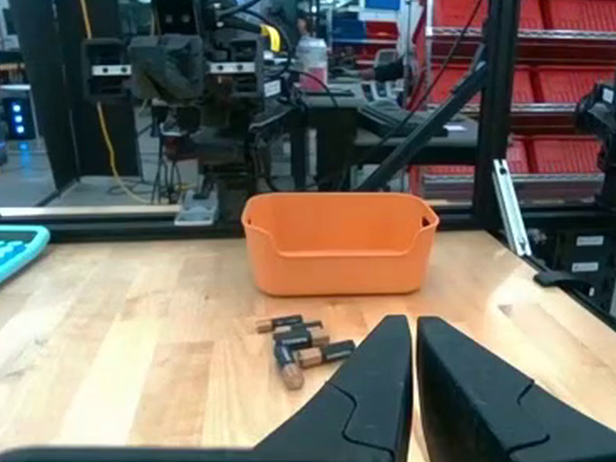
- From the jaws, how far left or right is the black batteries at (298, 338)?
- 7.3 cm left
- Compute the depth of the black batteries at (298, 338) in camera coordinates.
- approx. 46.2 cm
